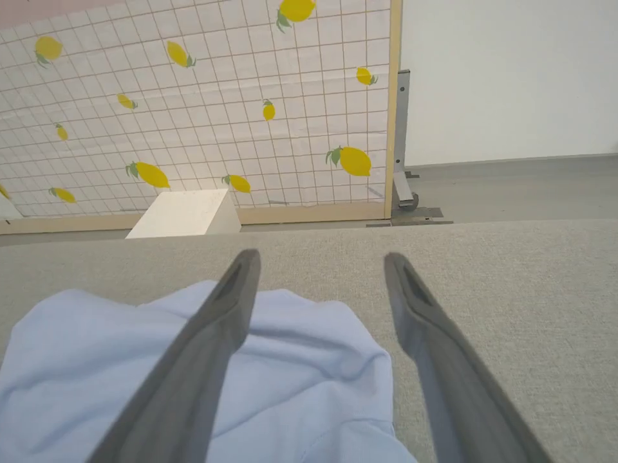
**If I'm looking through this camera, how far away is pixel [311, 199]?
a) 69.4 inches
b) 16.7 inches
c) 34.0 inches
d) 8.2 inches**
c

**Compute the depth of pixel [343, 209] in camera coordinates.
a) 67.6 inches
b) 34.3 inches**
b

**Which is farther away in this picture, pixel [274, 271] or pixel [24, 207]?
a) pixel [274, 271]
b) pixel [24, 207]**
b

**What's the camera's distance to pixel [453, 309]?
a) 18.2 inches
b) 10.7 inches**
b

